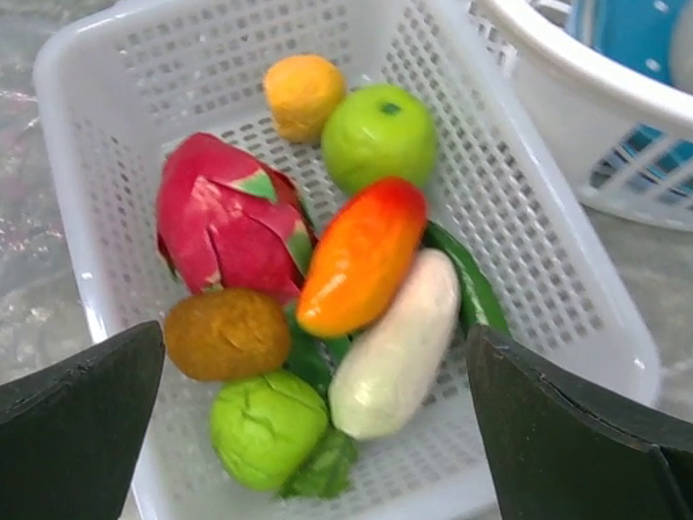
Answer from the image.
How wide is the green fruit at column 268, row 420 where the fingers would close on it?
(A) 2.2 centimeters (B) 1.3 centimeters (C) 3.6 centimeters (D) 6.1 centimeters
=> D
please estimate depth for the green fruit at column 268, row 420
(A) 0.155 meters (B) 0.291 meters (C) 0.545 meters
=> B
